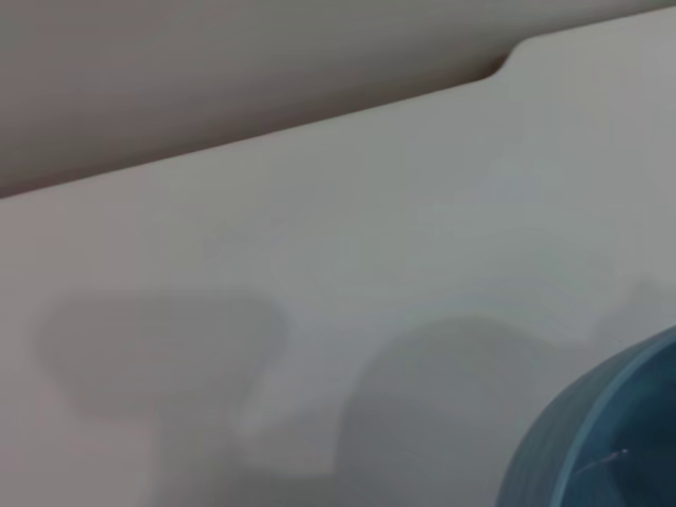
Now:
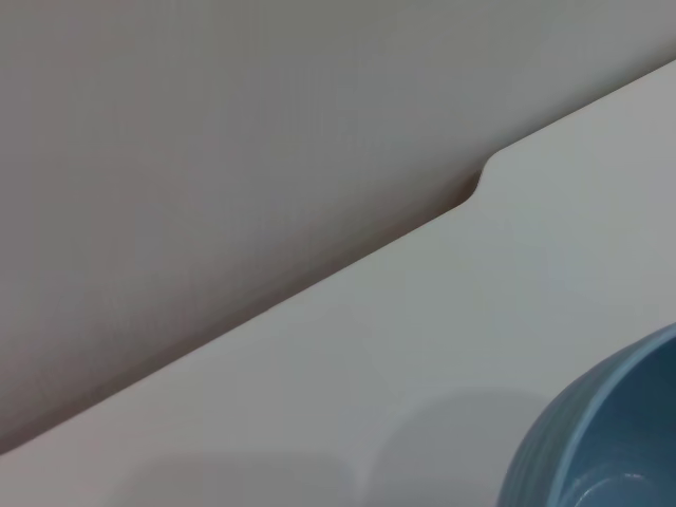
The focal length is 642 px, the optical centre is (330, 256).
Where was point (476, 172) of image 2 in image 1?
[503, 56]
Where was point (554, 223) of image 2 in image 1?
[565, 122]
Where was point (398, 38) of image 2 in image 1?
out of view
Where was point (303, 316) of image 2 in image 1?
[301, 150]
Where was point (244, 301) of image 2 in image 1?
[243, 125]
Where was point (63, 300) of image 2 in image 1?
[67, 66]
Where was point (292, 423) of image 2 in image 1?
[271, 244]
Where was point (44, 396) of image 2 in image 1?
[30, 164]
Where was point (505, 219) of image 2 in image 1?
[520, 106]
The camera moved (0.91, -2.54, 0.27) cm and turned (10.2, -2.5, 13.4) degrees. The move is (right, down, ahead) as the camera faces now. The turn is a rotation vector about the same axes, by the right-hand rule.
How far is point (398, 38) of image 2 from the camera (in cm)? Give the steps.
Match in image 1: out of view, so can't triangulate
Depth ≈ 33.6 cm
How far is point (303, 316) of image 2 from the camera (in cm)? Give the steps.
Match in image 1: (301, 150)
Lens distortion: small
With the camera's turn undone = (301, 150) rotated by (-10.2, 2.5, -13.4) degrees = (319, 270)
Shift in y = 270 − 316 = -46 px
Pixels from centre = 270 − 256 = 14 px
Depth = (focal length × move down − pixels from centre × move ahead) ÷ shift = (642 × (-2.54) − 14 × 0.27) ÷ (-46) = (-1630.68 − 3.78) ÷ (-46) = -1634.46 ÷ (-46) = 35.5 cm
